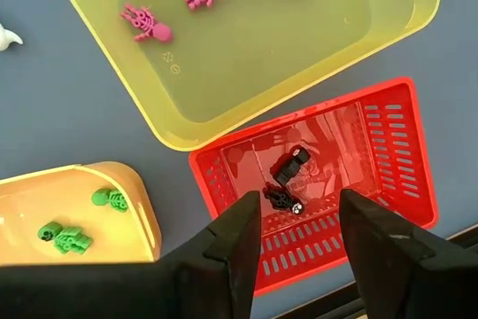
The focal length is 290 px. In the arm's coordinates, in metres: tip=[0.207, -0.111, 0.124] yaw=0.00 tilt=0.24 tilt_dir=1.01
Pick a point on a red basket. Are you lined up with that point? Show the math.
Red basket: at (392, 168)
Where the gripper would land: (263, 156)
Error right in the picture ~ 0.104 m
Error up in the picture ~ -0.009 m
Picture right, in the arm's axes = (cos(yaw), sin(yaw)) = (cos(0.00), sin(0.00)) = (1.000, 0.000)
Picture up, in the arm's axes = (-sin(yaw), cos(yaw)) = (0.000, 1.000)
Move = error right * picture right + error up * picture up = 0.104 * (1.000, 0.000) + (-0.009) * (0.000, 1.000) = (0.104, -0.009) m
New position = tip + move = (0.207, -0.111) + (0.104, -0.009) = (0.311, -0.120) m
Distance to move = sqrt(0.104**2 + (-0.009)**2) = 0.104 m
Lined up (within 0.02 m)? 0.104 >= 0.02, so no
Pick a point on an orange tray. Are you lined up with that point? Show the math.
Orange tray: at (42, 208)
Where the gripper would land: (263, 156)
Error right in the picture ~ -0.170 m
Error up in the picture ~ -0.036 m
Picture right, in the arm's axes = (cos(yaw), sin(yaw)) = (cos(0.00), sin(0.00)) = (1.000, 0.000)
Picture up, in the arm's axes = (-sin(yaw), cos(yaw)) = (0.000, 1.000)
Move = error right * picture right + error up * picture up = -0.170 * (1.000, 0.000) + (-0.036) * (0.000, 1.000) = (-0.170, -0.036) m
New position = tip + move = (0.207, -0.111) + (-0.170, -0.036) = (0.037, -0.147) m
Distance to move = sqrt((-0.170)**2 + (-0.036)**2) = 0.174 m
Lined up (within 0.02 m)? 0.174 >= 0.02, so no
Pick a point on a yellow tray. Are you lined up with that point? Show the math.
Yellow tray: at (281, 61)
Where the gripper would land: (263, 156)
Error right in the picture ~ 0.014 m
Error up in the picture ~ 0.075 m
Picture right, in the arm's axes = (cos(yaw), sin(yaw)) = (cos(0.00), sin(0.00)) = (1.000, 0.000)
Picture up, in the arm's axes = (-sin(yaw), cos(yaw)) = (0.000, 1.000)
Move = error right * picture right + error up * picture up = 0.014 * (1.000, 0.000) + 0.075 * (0.000, 1.000) = (0.014, 0.075) m
New position = tip + move = (0.207, -0.111) + (0.014, 0.075) = (0.221, -0.036) m
Distance to move = sqrt(0.014**2 + 0.075**2) = 0.076 m
Lined up (within 0.02 m)? 0.076 >= 0.02, so no
